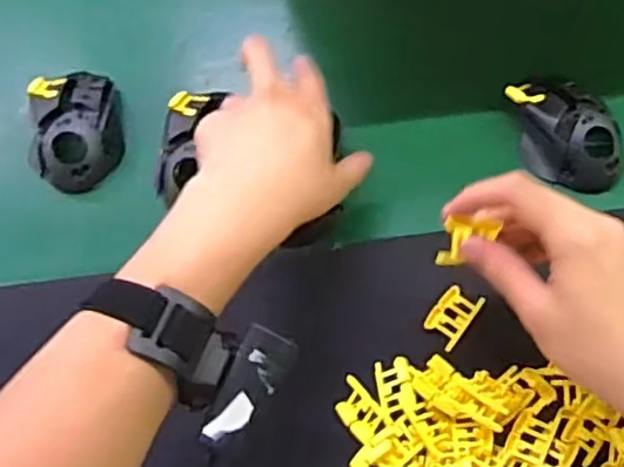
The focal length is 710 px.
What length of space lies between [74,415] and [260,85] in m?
0.24

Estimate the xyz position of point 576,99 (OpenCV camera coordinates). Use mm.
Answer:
(207, -106, 537)

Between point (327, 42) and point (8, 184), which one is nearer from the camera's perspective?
point (8, 184)

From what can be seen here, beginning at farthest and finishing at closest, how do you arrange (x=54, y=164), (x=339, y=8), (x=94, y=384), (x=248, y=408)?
(x=339, y=8) > (x=54, y=164) > (x=248, y=408) > (x=94, y=384)

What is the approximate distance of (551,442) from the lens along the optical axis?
41.6 centimetres

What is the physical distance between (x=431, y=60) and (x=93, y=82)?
319mm

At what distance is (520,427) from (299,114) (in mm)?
239

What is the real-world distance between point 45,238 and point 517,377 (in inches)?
15.73

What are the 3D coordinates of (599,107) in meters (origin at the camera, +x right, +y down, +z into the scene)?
(0.223, -0.099, 0.529)

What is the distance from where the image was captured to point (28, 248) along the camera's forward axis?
2.044 ft

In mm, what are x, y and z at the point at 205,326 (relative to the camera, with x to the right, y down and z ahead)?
(-50, 47, 360)

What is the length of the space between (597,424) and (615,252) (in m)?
0.13

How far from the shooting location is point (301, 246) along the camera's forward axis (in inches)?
21.89

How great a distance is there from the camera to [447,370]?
455 millimetres

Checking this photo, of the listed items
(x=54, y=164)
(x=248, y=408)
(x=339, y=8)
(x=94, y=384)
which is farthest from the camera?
(x=339, y=8)

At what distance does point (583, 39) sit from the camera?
2.258 ft

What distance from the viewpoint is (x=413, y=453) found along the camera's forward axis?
1.399 ft

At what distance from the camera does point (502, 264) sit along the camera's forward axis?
1.245 feet

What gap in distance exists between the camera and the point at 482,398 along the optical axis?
425 millimetres

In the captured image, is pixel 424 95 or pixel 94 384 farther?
pixel 424 95

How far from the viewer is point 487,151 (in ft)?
1.86

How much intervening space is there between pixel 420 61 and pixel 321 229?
0.898 ft
